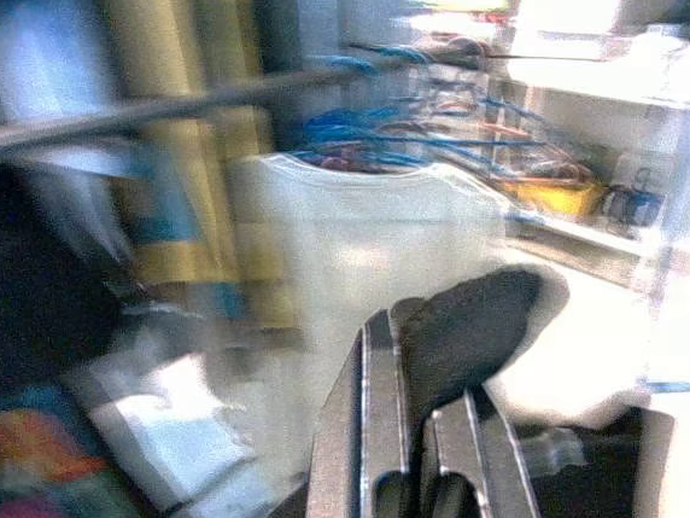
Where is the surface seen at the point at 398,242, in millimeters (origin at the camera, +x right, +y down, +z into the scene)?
(65, -21, 587)

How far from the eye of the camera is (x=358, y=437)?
0.072 m

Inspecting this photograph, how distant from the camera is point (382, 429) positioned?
7.3 cm

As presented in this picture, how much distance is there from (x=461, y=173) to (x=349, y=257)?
0.544 feet

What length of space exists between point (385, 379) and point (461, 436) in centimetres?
1.4

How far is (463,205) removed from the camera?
555mm

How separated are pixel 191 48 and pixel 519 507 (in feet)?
1.543

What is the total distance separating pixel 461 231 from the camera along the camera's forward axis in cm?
57.2

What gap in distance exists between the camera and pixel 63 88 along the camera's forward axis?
417mm

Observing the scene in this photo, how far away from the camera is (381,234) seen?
0.583 meters

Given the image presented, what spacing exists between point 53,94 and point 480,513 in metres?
0.466

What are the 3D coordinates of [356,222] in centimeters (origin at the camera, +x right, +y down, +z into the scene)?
(1.4, -4.3, 57.4)

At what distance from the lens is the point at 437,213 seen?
56.3cm

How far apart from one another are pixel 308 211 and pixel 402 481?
0.505m

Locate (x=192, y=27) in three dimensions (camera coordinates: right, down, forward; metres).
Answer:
(-0.135, -0.206, 0.440)

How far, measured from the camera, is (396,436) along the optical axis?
0.072m

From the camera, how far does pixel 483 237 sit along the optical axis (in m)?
0.571
